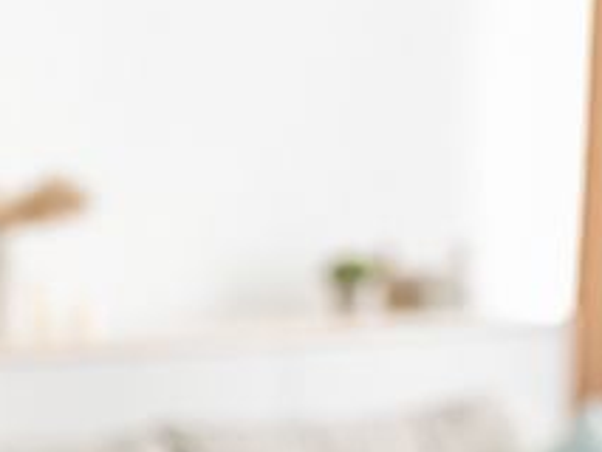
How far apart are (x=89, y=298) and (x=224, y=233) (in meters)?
0.46

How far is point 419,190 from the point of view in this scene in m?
7.12

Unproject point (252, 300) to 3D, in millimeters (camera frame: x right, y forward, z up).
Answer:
(-111, 6699, -172)

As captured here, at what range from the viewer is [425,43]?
7087 mm

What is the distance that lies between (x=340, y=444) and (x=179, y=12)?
4.12 feet

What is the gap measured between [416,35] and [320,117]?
0.38 meters

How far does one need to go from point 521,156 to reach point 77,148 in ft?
4.90

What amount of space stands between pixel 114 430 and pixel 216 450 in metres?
0.48

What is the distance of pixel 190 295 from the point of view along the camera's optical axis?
21.4 ft

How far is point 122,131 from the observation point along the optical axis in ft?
20.8

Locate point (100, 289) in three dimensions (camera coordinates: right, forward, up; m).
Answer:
(-0.43, 6.30, -0.14)

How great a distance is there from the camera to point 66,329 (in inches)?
231

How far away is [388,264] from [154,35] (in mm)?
862

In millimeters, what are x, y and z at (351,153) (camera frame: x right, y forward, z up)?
(118, 6926, 170)

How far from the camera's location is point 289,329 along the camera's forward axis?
21.0 feet

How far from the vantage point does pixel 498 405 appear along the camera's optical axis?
5.99m

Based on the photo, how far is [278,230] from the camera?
6.74 m

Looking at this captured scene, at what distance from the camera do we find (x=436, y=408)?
234 inches
